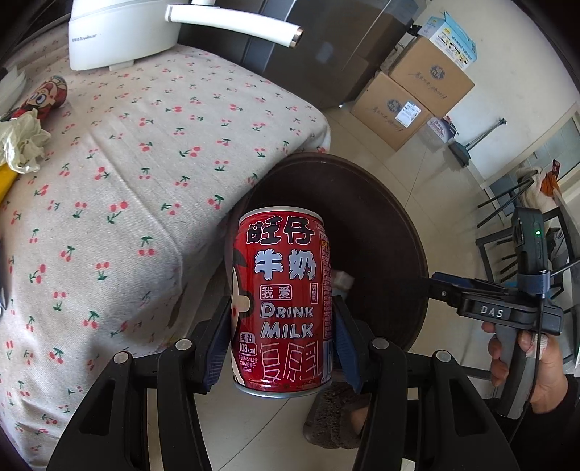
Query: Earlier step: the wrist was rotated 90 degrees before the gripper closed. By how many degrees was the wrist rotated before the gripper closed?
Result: The wrist was rotated 90 degrees.
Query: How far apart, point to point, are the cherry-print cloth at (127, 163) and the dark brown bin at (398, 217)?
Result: 32.8 cm
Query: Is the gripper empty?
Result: No, the gripper is holding a red can.
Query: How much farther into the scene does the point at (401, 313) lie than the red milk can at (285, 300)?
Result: 17.0 cm
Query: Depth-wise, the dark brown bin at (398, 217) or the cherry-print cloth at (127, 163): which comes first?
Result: The cherry-print cloth
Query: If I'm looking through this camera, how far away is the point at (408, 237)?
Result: 28.3 cm
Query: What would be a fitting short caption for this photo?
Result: Gripper holding a can over a bin
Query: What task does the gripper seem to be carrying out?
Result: It seems to be dropping a drink can into a bin beside the table.
